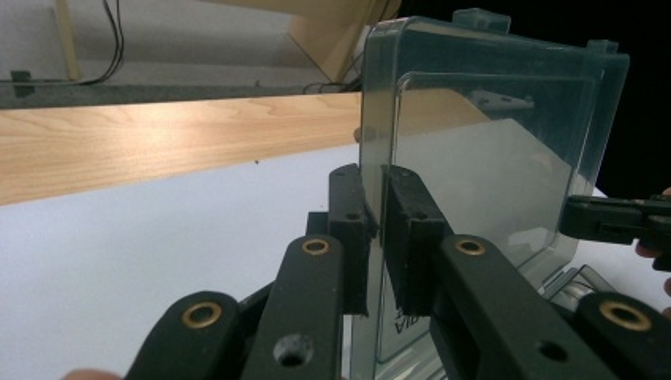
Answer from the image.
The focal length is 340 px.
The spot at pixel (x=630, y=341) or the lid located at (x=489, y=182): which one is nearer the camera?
the spot at pixel (x=630, y=341)
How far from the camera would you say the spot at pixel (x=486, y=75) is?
14.2 cm
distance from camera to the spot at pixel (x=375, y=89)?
9.0 cm
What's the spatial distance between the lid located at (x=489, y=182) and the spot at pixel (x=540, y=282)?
10.2 cm
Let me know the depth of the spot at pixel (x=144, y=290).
16.2 cm
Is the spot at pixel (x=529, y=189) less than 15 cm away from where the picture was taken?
no
